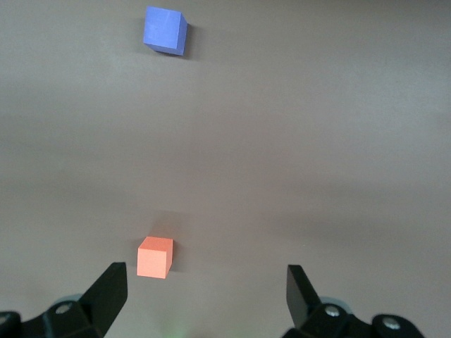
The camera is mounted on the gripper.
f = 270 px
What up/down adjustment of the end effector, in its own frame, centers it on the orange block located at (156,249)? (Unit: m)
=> down by 0.15 metres
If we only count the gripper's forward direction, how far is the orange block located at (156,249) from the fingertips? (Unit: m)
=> 0.39 metres
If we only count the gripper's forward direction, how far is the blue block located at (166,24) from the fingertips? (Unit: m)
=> 0.33 metres
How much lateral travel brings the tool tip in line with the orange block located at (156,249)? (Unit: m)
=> left by 0.13 metres
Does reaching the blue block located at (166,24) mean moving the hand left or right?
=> left
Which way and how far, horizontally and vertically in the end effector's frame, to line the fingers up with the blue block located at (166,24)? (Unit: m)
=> left by 0.09 metres; up by 0.27 metres
